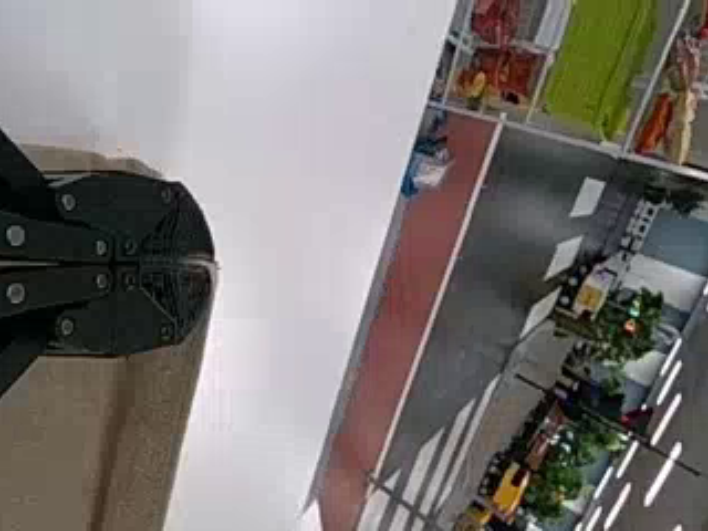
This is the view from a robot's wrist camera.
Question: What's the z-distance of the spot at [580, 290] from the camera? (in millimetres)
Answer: About 8197 millimetres from the camera.

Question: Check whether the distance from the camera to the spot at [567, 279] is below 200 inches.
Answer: nope

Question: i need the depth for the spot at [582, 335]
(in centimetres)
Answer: 822.2 centimetres, roughly.

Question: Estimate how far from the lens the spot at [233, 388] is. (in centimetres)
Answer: About 49.2 centimetres.

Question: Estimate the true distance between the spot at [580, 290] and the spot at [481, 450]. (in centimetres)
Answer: Looks like 323.2 centimetres.

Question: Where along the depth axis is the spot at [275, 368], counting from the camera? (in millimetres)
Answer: Maybe 537 millimetres.

